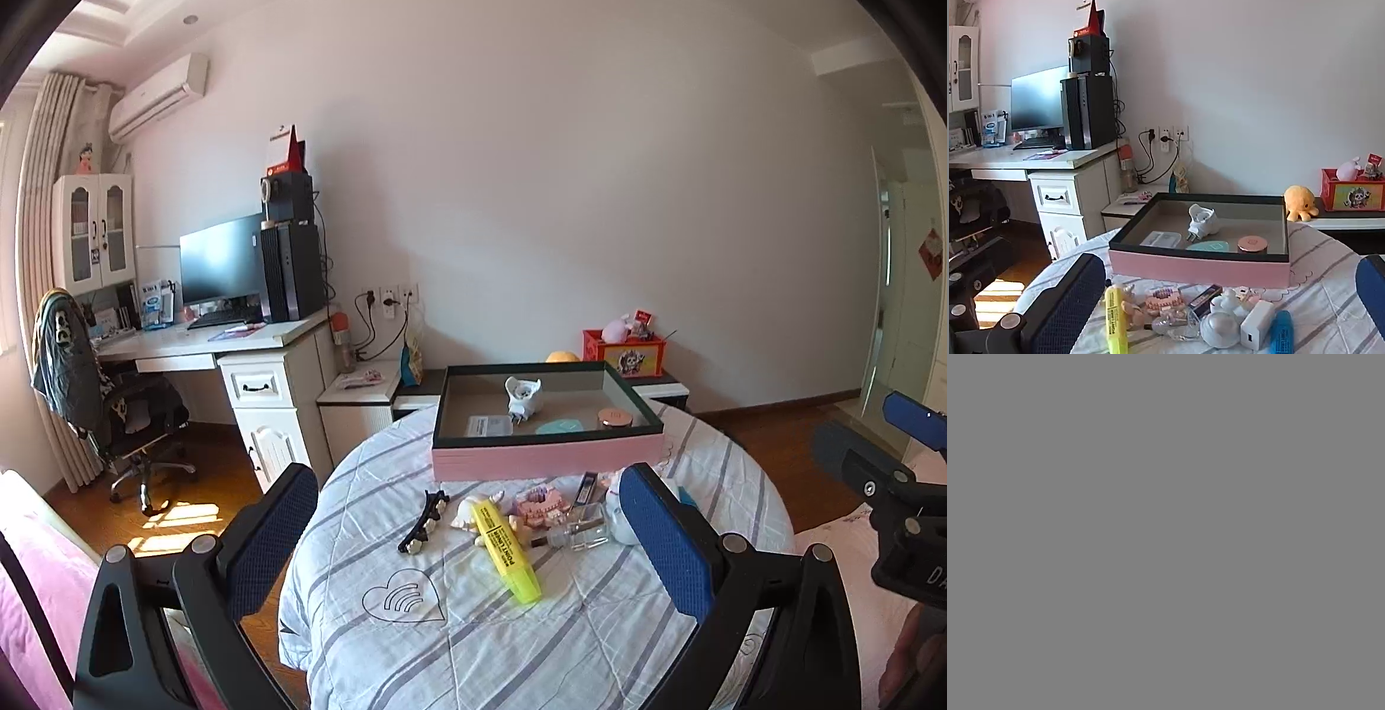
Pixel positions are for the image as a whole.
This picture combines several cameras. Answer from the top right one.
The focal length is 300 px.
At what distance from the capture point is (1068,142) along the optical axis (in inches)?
58.32

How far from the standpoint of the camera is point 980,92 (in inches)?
83.29

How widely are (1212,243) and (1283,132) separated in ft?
3.802

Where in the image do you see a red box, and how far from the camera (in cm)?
[1355, 197], 121.2 cm

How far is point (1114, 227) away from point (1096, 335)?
3.779 ft

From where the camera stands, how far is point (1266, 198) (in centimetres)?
59.1

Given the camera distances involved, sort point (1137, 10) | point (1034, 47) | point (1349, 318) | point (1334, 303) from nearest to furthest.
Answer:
point (1349, 318)
point (1334, 303)
point (1137, 10)
point (1034, 47)

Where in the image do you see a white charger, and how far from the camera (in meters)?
(1257, 324), 0.287 meters

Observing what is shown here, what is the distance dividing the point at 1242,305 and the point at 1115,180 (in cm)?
134.2

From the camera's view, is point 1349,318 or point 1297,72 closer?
point 1349,318

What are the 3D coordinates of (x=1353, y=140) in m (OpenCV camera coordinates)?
(0.959, -0.192, 1.331)

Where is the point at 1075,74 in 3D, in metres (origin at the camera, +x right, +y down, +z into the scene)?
(-0.473, -0.497, 1.394)

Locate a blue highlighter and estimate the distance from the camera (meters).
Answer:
(1281, 338), 0.281 meters

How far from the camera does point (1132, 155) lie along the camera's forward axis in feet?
5.536

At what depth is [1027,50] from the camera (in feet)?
6.057

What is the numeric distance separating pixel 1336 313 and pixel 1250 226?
28.8cm

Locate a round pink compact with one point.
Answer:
(1252,243)

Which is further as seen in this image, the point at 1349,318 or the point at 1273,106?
the point at 1273,106

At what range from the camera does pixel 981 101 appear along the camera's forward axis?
2.132 meters

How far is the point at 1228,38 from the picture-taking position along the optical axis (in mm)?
1413

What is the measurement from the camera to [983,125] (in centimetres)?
210.9
